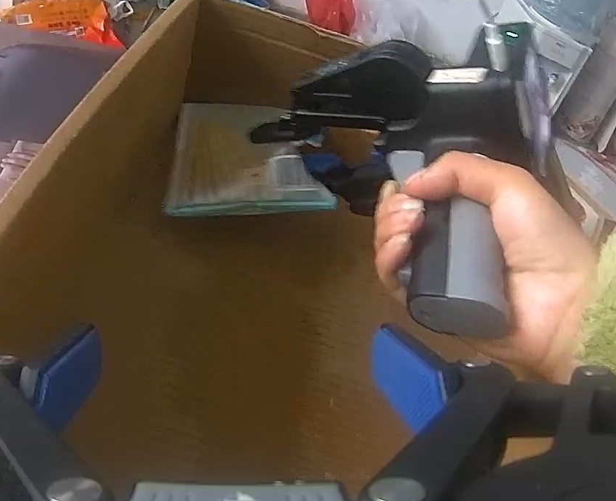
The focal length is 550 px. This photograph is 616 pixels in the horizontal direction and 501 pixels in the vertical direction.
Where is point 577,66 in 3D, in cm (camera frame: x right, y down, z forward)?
(93.8, -59.7, 163.7)

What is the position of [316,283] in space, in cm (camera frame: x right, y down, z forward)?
(0.6, 2.3, 38.3)

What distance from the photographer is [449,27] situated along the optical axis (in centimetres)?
184.9

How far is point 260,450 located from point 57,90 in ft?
1.241

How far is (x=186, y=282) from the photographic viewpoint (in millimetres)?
350

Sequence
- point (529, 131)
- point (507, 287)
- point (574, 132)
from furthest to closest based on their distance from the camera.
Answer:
point (574, 132) > point (529, 131) > point (507, 287)

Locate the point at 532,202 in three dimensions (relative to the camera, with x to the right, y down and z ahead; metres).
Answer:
(0.096, -0.018, 0.220)

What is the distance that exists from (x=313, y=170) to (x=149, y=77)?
0.125 meters

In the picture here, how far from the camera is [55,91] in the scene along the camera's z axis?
0.464 m

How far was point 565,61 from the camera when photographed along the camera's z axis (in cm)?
161.6

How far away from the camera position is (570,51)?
159.0 cm

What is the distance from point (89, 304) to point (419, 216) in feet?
0.656

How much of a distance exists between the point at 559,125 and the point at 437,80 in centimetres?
187.1

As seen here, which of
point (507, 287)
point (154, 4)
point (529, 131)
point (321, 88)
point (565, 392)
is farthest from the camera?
point (154, 4)

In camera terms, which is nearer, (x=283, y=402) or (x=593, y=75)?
(x=283, y=402)

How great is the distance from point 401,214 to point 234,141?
0.198 meters

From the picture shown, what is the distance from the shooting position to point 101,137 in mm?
283

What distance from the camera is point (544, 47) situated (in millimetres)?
1594

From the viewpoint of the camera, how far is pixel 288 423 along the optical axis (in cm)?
30.8

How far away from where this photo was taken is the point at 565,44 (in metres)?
1.572

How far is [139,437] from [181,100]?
0.947 feet

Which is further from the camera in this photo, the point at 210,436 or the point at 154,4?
the point at 154,4

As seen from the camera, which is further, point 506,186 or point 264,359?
point 264,359
